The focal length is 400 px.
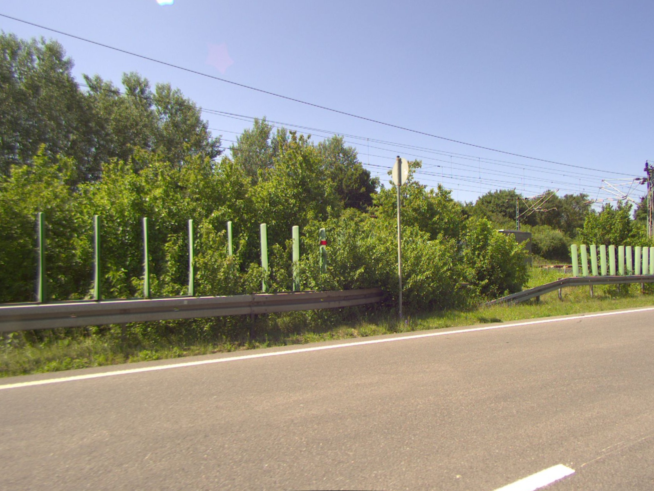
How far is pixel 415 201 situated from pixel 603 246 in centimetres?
1304

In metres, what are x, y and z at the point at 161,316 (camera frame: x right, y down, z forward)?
(-2.66, 1.10, 6.56)

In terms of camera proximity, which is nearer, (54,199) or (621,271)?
(54,199)

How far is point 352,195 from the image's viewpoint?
46753mm

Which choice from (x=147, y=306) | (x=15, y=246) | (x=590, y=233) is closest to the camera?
(x=147, y=306)

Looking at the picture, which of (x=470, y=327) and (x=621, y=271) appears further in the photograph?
(x=621, y=271)

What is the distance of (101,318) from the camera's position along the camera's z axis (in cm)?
576

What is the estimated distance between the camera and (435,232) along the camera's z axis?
483 inches

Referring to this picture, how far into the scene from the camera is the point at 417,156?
46.1ft

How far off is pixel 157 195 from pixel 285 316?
440 cm

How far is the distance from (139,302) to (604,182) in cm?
4270

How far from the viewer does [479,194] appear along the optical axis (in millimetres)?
64503

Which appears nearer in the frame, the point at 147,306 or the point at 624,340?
the point at 147,306

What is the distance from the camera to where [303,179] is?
10859 mm

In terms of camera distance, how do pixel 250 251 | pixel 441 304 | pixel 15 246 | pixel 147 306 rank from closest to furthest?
pixel 147 306
pixel 15 246
pixel 250 251
pixel 441 304

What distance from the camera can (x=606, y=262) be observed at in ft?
54.6

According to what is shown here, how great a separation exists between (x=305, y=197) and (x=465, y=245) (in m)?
6.53

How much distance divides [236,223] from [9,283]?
4442mm

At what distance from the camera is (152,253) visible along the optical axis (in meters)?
8.34

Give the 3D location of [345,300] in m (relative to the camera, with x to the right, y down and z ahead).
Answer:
(0.38, 1.06, 8.01)

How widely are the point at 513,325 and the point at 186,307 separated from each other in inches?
244

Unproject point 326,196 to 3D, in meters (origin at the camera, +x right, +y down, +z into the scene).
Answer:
(0.00, -1.24, 10.52)

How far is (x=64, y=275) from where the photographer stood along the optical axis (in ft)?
25.5
